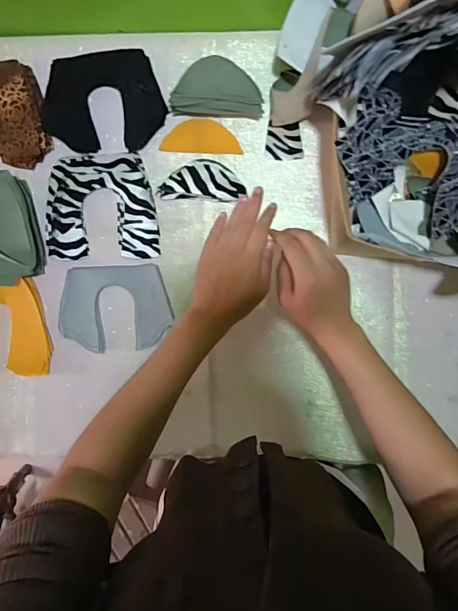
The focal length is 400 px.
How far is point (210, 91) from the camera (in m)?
0.51
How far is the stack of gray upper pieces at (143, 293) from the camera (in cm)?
55.8
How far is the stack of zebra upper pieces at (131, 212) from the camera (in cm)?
55.9
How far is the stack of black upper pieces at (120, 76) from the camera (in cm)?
54.7
